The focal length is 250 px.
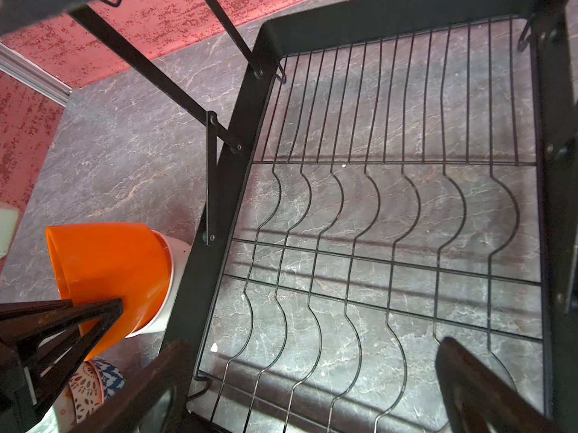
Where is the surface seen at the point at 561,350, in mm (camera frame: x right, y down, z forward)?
(168, 78, 145)

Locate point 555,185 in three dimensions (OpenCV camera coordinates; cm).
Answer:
(18.6, -2.0, 16.0)

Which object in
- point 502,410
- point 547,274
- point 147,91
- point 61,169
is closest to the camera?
point 502,410

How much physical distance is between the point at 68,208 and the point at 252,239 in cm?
40.7

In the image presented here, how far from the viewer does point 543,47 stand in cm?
18.7

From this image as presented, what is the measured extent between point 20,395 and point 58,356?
1.75 inches

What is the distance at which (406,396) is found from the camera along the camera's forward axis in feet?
0.673

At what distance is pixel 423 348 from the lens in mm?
208

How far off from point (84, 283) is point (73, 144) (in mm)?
478

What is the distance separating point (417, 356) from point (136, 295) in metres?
0.258

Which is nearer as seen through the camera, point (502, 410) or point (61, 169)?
point (502, 410)

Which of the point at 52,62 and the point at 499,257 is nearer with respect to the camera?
the point at 499,257

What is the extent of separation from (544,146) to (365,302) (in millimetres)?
185

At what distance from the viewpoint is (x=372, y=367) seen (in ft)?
0.725

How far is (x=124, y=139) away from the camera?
49.2cm

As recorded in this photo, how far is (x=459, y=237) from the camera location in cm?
21.6

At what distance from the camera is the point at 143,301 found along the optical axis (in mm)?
260

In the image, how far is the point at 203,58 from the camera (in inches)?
18.28

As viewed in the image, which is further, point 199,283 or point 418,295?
point 199,283

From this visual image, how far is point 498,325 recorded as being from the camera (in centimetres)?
19.0

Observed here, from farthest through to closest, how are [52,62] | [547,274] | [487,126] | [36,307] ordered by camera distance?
[52,62] > [487,126] > [36,307] > [547,274]

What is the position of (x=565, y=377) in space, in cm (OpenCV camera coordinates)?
(16.5, 9.0, 14.0)

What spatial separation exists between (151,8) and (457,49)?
509 mm
